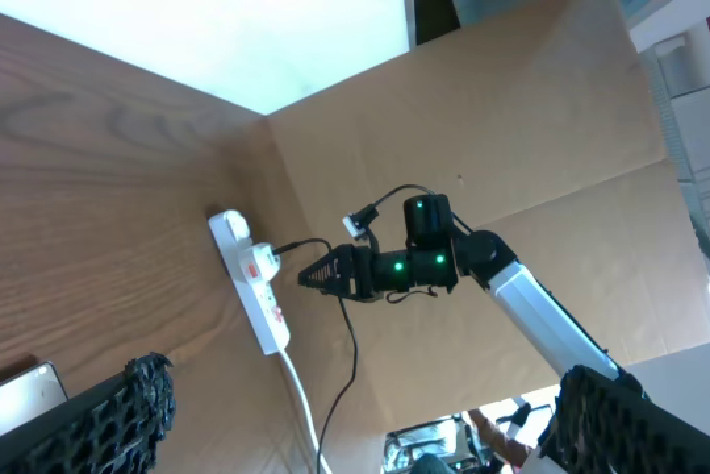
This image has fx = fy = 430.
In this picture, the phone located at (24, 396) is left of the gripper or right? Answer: left
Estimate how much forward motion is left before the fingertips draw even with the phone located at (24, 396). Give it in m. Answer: 0.122 metres
